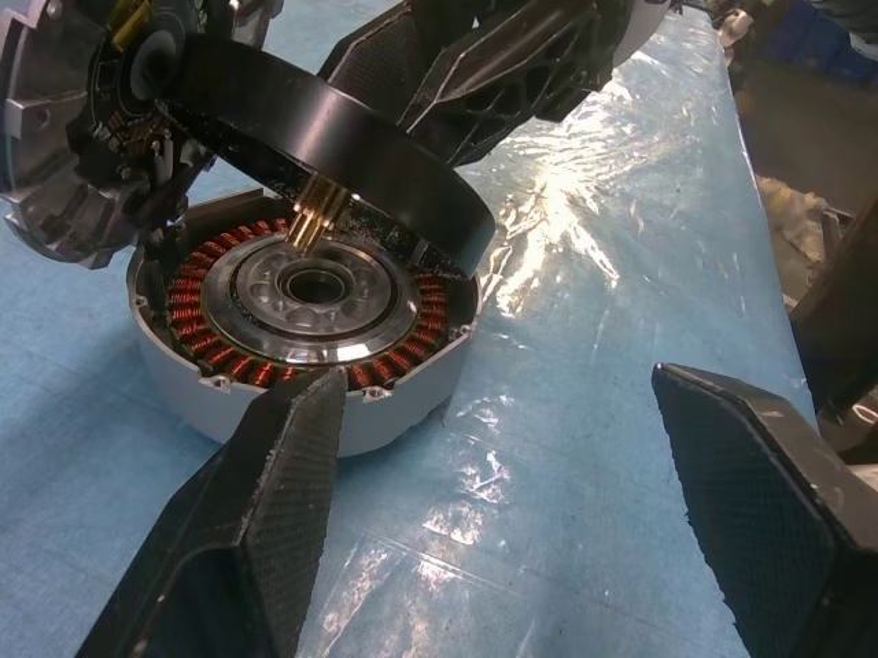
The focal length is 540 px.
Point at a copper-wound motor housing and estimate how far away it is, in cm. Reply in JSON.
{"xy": [239, 314], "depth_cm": 12.7}
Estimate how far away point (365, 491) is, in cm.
13.5
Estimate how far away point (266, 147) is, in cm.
10.6
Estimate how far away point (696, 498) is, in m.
0.084
